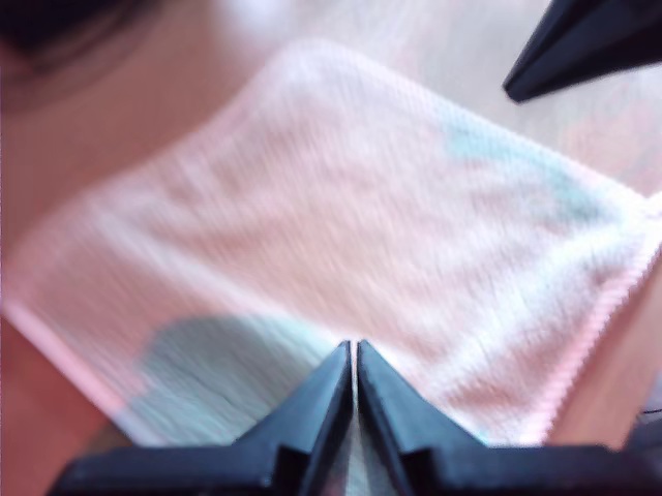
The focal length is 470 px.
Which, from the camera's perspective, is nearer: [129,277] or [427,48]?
[129,277]

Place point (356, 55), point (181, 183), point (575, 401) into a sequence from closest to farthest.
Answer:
point (575, 401) → point (181, 183) → point (356, 55)

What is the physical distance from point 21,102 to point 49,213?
105mm

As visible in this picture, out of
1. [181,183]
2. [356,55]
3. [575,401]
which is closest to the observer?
[575,401]

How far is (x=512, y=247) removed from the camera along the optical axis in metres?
0.274

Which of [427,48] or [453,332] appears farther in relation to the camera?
[427,48]

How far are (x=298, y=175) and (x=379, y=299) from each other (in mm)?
103

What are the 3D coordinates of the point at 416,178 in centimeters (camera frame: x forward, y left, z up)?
(30.5, -5.1, 4.9)

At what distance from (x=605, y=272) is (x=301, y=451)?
0.266 m

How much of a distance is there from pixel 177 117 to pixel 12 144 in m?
0.110

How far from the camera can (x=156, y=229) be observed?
288 millimetres

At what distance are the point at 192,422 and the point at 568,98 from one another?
33.1 centimetres

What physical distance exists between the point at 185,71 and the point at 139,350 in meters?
0.213

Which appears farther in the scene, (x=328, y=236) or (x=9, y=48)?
(x=9, y=48)

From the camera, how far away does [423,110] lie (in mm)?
339

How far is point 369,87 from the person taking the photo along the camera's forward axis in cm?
34.9

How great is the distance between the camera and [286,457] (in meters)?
0.061

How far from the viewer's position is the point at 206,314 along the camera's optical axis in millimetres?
264

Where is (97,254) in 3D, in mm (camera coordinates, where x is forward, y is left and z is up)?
(280, 143, -1)

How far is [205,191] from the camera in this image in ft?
0.992

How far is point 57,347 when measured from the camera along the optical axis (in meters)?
0.253

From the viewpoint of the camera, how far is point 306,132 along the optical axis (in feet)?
1.072

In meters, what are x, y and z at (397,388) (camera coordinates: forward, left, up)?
(0.101, -0.013, -0.029)
